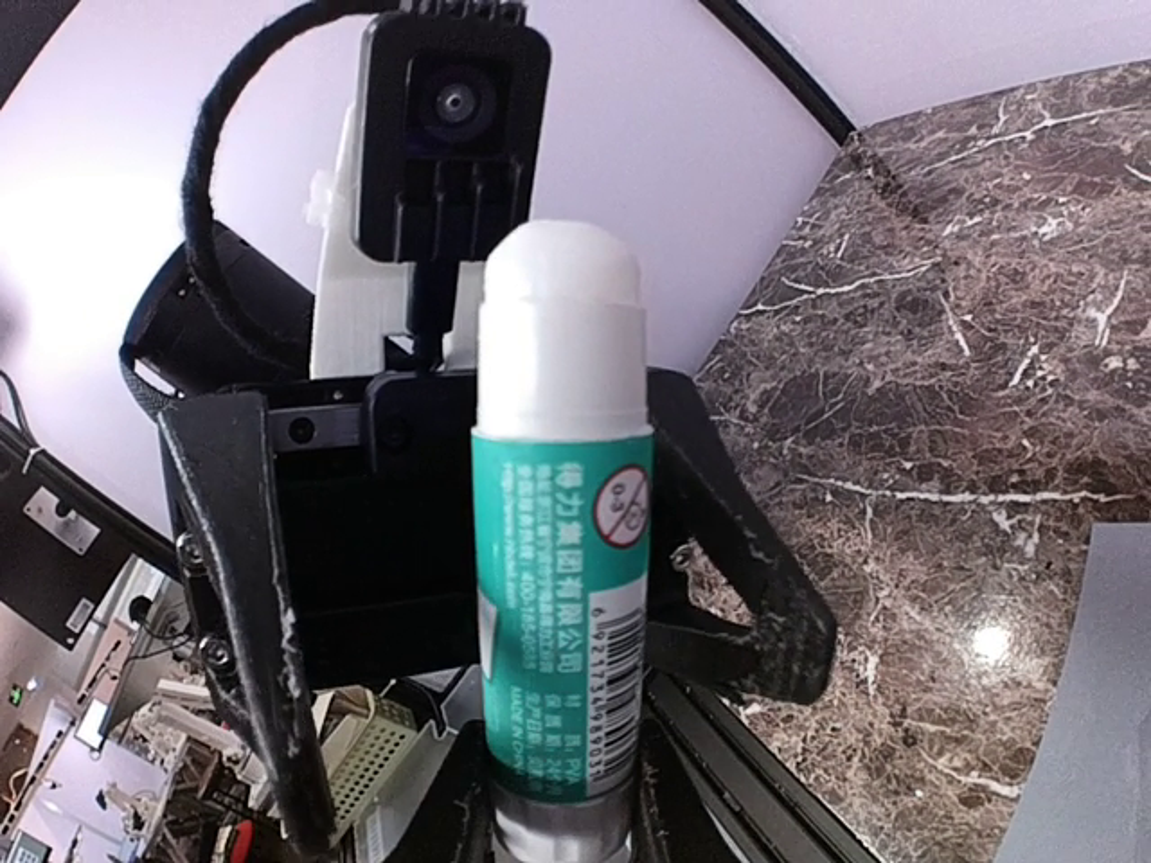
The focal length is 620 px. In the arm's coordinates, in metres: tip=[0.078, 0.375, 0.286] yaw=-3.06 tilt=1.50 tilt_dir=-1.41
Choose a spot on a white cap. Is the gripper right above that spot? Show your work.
White cap: pixel (562, 315)
Going straight down, the gripper lands at: (561, 745)
Error right in the picture ≈ 0.052 m
Error up in the picture ≈ 0.011 m
Picture right, in the arm's axes = (cos(yaw), sin(yaw)) = (cos(-3.06), sin(-3.06)) = (-0.997, -0.082)
Picture up, in the arm's axes = (-sin(yaw), cos(yaw)) = (0.082, -0.997)
Move = error right · picture right + error up · picture up = 0.052 · (-0.997, -0.082) + 0.011 · (0.082, -0.997) = (-0.051, -0.015) m
New position = tip + move = (0.078, 0.375) + (-0.051, -0.015) = (0.027, 0.360) m
Distance to move = √((-0.051)² + (-0.015)²) = 0.053 m
Lined up (within 0.02 m)? 0.053 ≥ 0.02, so no
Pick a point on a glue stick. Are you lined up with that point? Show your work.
Glue stick: pixel (562, 441)
Going straight down, the gripper lands at: (561, 745)
Error right in the picture ≈ 0.043 m
Error up in the picture ≈ 0.002 m
Picture right, in the arm's axes = (cos(yaw), sin(yaw)) = (cos(-3.06), sin(-3.06)) = (-0.997, -0.082)
Picture up, in the arm's axes = (-sin(yaw), cos(yaw)) = (0.082, -0.997)
Move = error right · picture right + error up · picture up = 0.043 · (-0.997, -0.082) + 0.002 · (0.082, -0.997) = (-0.043, -0.006) m
New position = tip + move = (0.078, 0.375) + (-0.043, -0.006) = (0.035, 0.369) m
Distance to move = √((-0.043)² + (-0.006)²) = 0.043 m
Lined up (within 0.02 m)? 0.043 ≥ 0.02, so no
